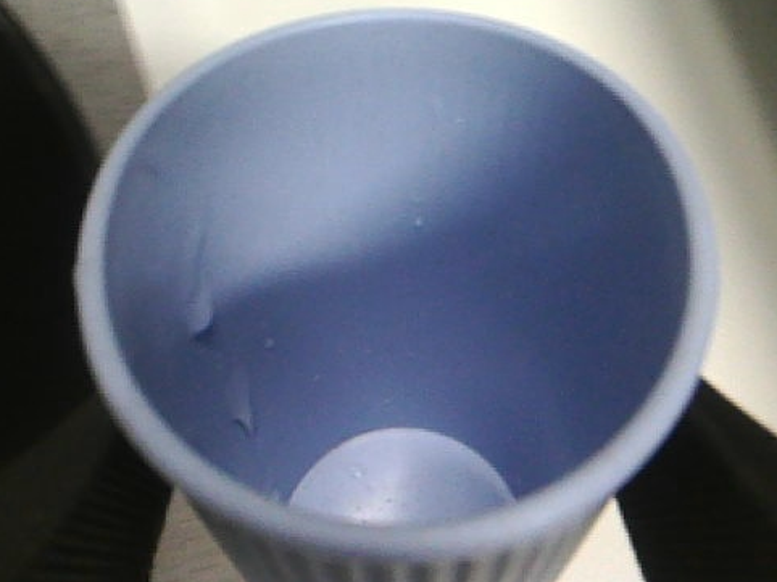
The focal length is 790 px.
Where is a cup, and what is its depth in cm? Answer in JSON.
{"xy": [403, 303], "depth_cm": 17.8}
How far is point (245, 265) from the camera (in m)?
0.146
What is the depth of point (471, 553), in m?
0.075
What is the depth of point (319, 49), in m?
0.140
